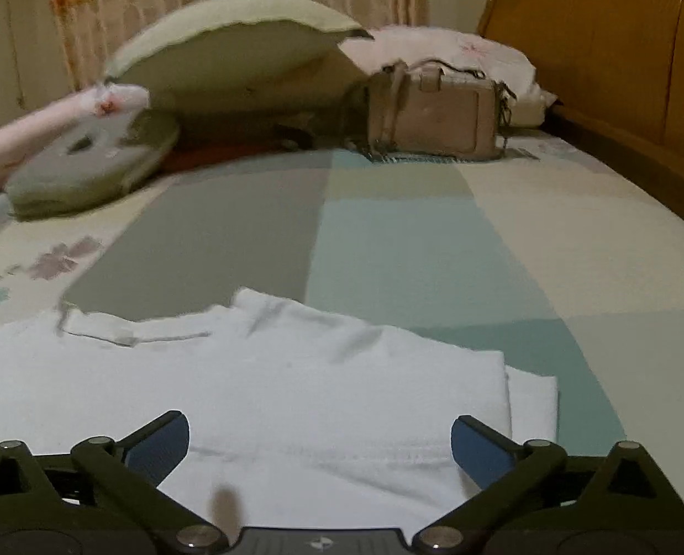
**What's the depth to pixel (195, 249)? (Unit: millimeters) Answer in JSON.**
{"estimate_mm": 376}

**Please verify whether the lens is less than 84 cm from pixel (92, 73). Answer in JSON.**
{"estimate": false}

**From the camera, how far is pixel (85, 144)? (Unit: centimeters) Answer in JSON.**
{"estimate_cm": 63.2}

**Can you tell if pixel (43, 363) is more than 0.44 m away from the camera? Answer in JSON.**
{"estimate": false}

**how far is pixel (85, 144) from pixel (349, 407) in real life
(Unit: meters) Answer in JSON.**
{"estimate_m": 0.726}

